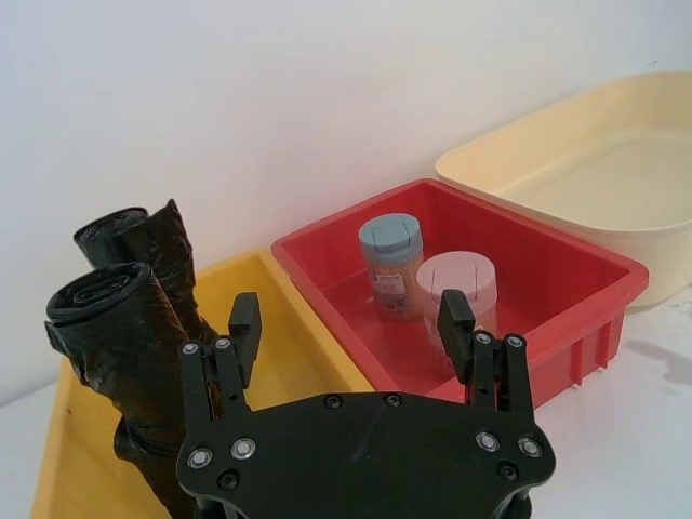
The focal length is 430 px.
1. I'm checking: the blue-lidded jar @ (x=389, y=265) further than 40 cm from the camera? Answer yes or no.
No.
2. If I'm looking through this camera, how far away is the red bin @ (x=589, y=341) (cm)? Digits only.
25.4
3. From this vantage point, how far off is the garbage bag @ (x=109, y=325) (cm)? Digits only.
17.7
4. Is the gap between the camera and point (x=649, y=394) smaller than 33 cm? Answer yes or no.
Yes.
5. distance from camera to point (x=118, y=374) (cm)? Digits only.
18.8
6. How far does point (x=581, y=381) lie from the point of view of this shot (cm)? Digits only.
26.7
